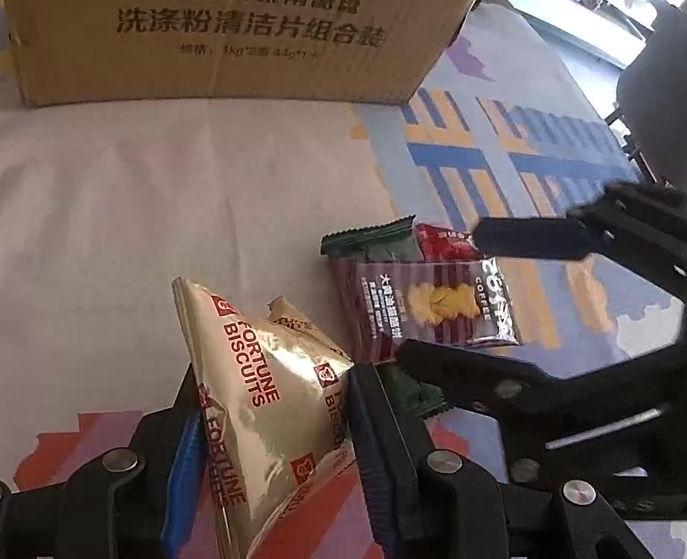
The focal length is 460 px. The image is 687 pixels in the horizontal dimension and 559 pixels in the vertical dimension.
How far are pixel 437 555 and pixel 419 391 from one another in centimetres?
12.2

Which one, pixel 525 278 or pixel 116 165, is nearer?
pixel 116 165

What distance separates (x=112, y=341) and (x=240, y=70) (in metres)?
0.145

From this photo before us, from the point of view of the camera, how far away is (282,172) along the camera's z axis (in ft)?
0.722

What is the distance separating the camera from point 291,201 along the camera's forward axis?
0.702 ft

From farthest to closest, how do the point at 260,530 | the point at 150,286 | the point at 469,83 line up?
the point at 469,83 → the point at 150,286 → the point at 260,530

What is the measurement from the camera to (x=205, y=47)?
190mm

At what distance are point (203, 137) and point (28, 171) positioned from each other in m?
0.089

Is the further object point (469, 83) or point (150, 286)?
point (469, 83)

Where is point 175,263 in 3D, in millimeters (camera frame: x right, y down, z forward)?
(-68, -6, 179)

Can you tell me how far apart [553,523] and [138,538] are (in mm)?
69

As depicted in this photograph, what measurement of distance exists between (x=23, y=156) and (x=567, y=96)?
453 mm

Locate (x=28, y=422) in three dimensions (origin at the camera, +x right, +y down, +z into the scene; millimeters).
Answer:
(-110, 53, 130)

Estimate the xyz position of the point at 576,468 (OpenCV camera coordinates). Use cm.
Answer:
(6.0, 4.7, 9.9)

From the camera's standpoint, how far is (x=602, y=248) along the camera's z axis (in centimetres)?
16.3

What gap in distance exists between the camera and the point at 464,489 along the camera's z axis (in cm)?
7.0

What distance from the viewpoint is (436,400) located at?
0.187 meters

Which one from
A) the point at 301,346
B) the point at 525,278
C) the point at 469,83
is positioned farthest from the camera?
the point at 469,83

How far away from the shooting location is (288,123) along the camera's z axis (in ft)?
0.777

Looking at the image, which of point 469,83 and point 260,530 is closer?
point 260,530

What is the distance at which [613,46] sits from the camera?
7.571ft

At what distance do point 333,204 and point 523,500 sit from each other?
172 millimetres

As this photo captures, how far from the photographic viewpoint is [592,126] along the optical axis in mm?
383
